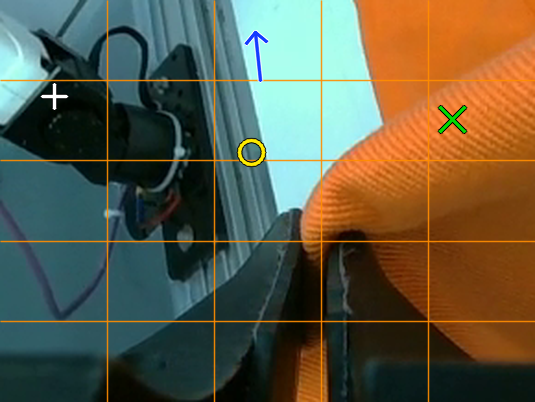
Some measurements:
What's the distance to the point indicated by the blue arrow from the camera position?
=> 55 centimetres
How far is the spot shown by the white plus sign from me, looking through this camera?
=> 50 centimetres
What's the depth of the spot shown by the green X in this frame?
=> 10 centimetres
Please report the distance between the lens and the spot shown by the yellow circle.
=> 54 centimetres
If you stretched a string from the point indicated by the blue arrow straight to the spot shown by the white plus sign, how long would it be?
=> 16 centimetres
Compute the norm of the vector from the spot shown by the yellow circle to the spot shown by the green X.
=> 43 centimetres
